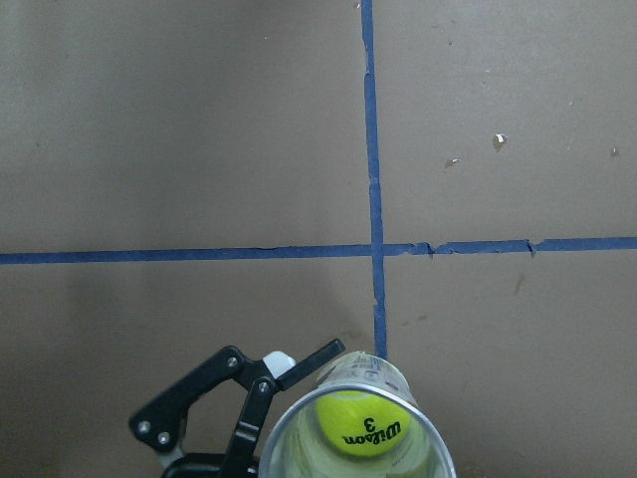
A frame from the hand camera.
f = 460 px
Question: Taking 20 cm as the threshold, is the point at 523,169 beyond it from the camera? (yes/no)
Answer: Yes.

Question: From where this photo was taken, how far away is the point at 539,448? Measure in cm. Digits only.
Answer: 36

Question: So how far away from us is the point at 78,293 in this picture? Measure in cm. Digits only.
Answer: 42

Question: What's the 3D distance the point at 69,452 to the point at 479,301? Measure in cm. Digits only.
Answer: 37

Question: I'm wondering how far the point at 127,463 is from the point at 16,353. Measure in cm. Digits only.
Answer: 14

